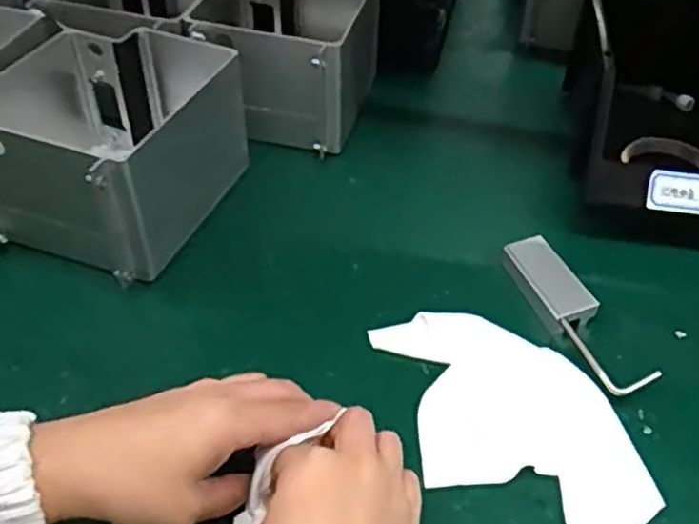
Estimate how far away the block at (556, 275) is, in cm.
54.7
